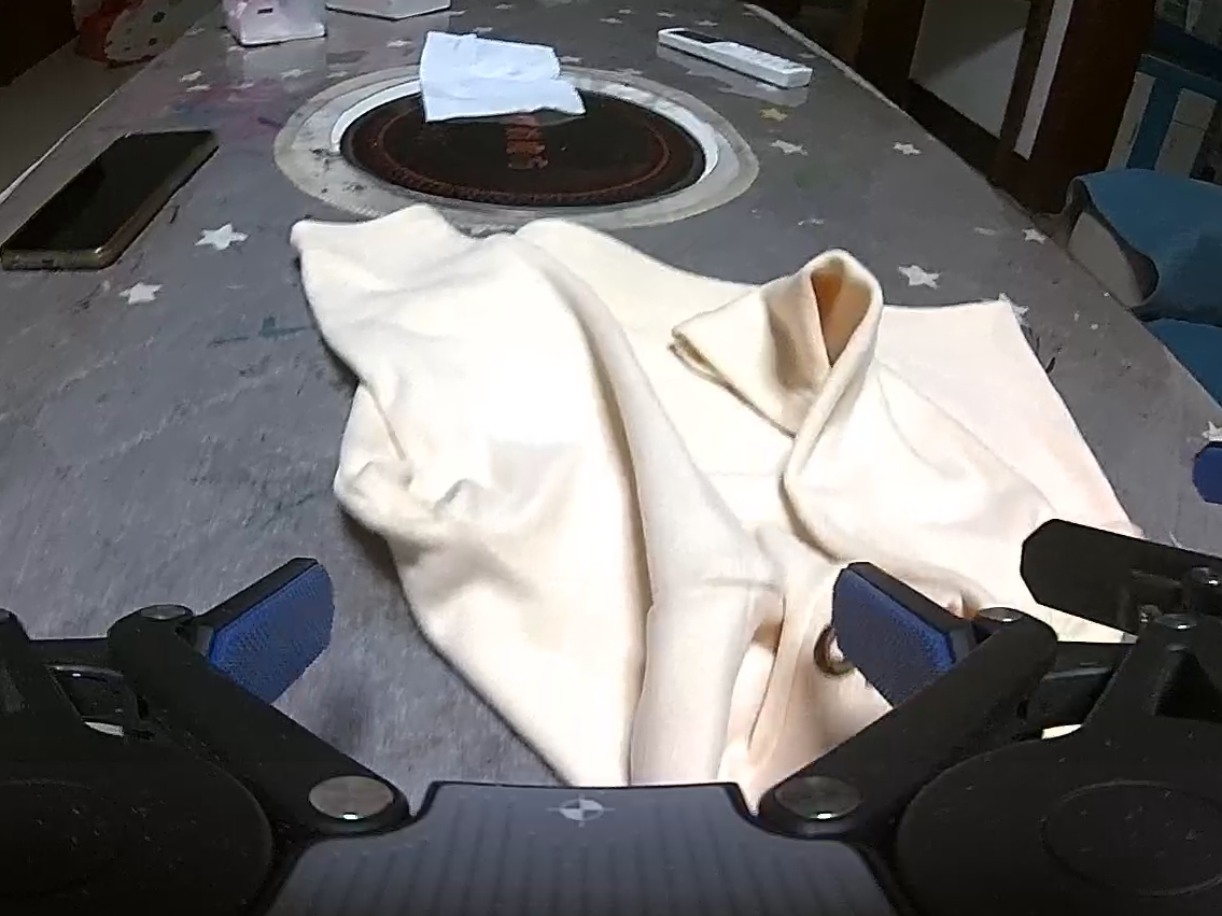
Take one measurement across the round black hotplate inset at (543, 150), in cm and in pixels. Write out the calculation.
True size ≈ 23.2 cm
Edges: (340, 150), (701, 150)
Size in pixels = 701 - 340 = 361 px
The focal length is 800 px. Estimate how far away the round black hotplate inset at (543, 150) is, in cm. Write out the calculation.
Depth = focal length × true size / size in pixels = 800 × 23.2 / 361 = 51.4 cm
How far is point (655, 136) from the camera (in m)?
0.528
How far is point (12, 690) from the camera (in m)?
0.066
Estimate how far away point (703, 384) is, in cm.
29.3
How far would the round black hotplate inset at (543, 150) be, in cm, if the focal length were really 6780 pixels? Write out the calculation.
Depth = focal length × true size / size in pixels = 6780 × 23.2 / 361 = 435.7 cm
